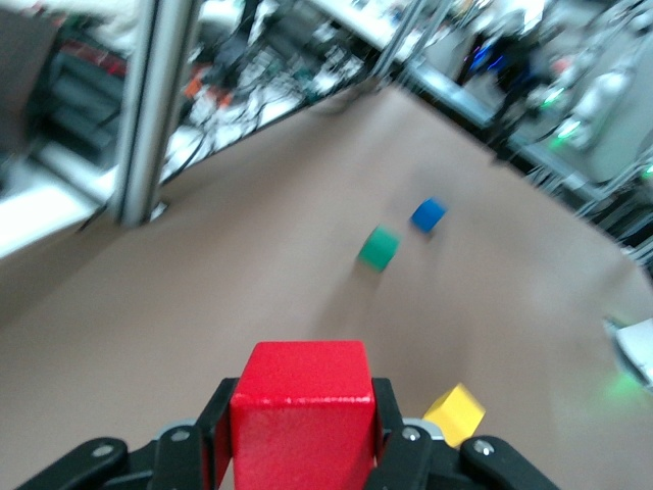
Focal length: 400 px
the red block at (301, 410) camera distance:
12.5 cm
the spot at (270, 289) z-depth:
56.3 cm
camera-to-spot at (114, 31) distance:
82.2 cm
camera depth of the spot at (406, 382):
55.9 cm
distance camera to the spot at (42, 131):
56.5 cm
